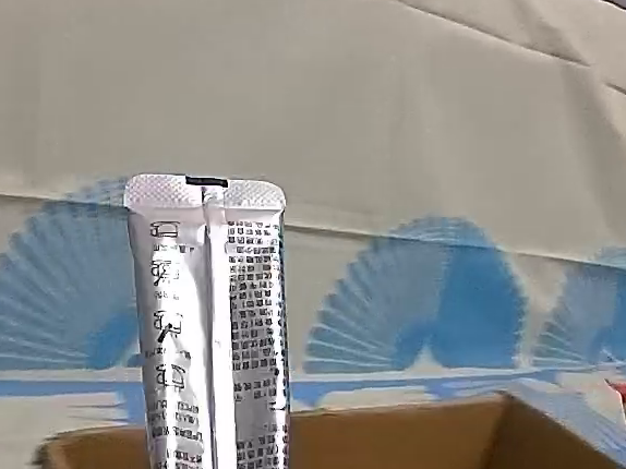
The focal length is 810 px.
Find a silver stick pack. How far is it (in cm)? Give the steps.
Location: (215, 410)
Edge pixels: (149, 453), (287, 448)
Size in the image = sqrt((287 - 149)^2 + (453 - 448)^2) = 138 px
True size ≈ 2.7 cm
Depth = focal length * true size / size in the image = 810 * 2.7 / 138 = 15.8 cm
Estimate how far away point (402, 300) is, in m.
0.750
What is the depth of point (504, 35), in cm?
75.9
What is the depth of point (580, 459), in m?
0.410
